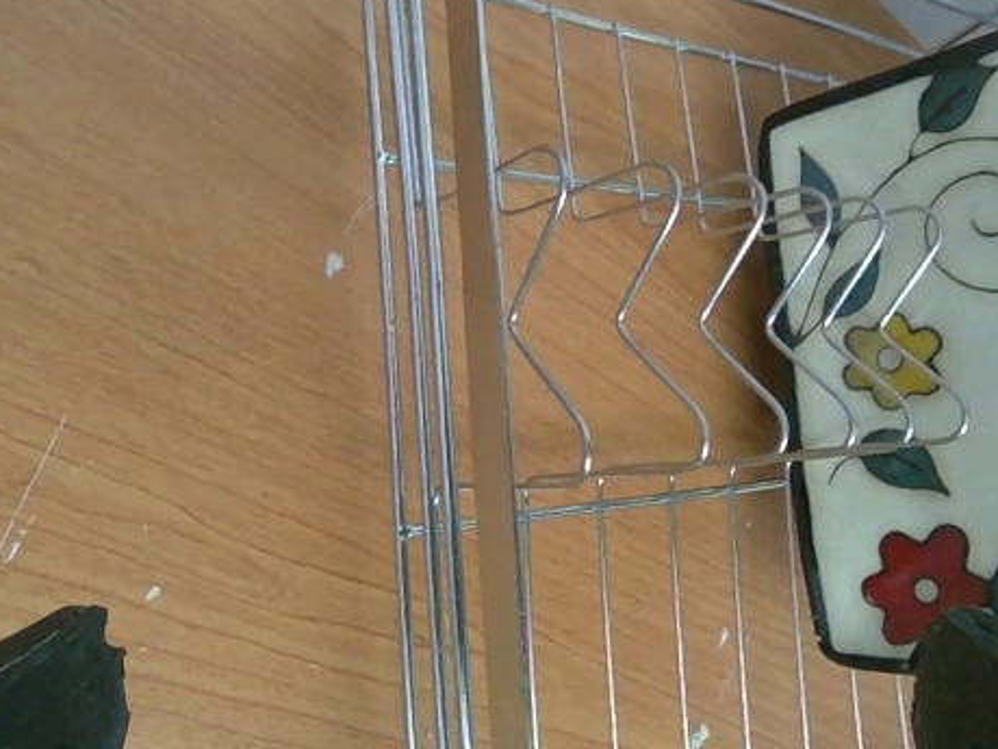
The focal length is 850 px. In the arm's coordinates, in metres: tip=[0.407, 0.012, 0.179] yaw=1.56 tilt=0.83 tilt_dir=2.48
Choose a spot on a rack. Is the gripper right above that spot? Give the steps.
Rack: pixel (569, 181)
Going straight down, the gripper lands at: (187, 580)
Error right in the image ≈ 0.126 m
Error up in the image ≈ 0.140 m
Image right, in the arm's axes = (cos(yaw), sin(yaw)) = (cos(1.56), sin(1.56)) = (0.011, 1.000)
Image up, in the arm's axes = (-sin(yaw), cos(yaw)) = (-1.000, 0.011)
Move = error right · image right + error up · image up = 0.126 · (0.011, 1.000) + 0.140 · (-1.000, 0.011) = (-0.139, 0.128) m
Goal = tip + move = (0.407, 0.012) + (-0.139, 0.128) = (0.268, 0.140) m
Length of the move = √((-0.139)² + 0.128²) = 0.189 m
Lined up (within 0.02 m)? 0.189 ≥ 0.02, so no
